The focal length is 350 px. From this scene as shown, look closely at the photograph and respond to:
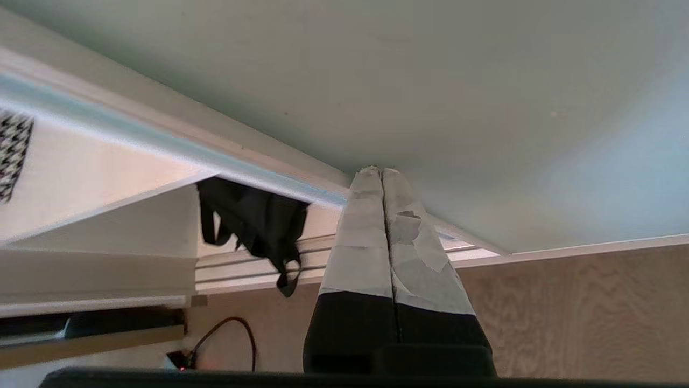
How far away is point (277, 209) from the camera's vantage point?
0.823 m

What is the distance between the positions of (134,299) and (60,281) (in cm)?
17.3

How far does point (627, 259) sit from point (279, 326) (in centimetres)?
81.0

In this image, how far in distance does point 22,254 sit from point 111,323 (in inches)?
14.05

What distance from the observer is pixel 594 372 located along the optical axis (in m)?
0.606

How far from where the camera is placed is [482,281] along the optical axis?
732 mm

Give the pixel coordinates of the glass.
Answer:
[430, 81]

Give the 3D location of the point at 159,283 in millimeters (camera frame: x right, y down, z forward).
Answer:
(-517, 241, 946)

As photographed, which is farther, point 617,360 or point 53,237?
point 53,237

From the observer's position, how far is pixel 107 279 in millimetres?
836

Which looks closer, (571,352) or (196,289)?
(571,352)

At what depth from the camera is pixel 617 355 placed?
0.602 metres

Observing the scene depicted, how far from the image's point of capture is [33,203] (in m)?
0.581

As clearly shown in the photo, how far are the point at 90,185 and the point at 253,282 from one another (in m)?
0.526

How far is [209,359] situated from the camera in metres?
1.048

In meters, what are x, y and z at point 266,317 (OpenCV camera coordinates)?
(-0.229, 0.344, 0.980)

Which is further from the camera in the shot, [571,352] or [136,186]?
[571,352]

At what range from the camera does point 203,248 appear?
104.8 centimetres
